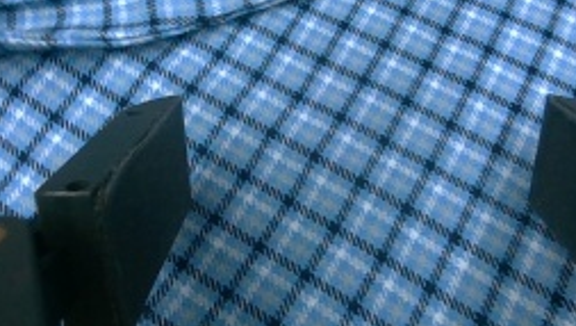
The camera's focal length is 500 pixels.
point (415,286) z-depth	4 inches
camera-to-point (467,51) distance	4 inches
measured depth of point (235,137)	4 inches
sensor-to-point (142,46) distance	5 inches
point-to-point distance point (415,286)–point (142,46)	3 inches
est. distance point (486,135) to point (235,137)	2 inches
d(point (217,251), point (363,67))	2 inches
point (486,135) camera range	4 inches
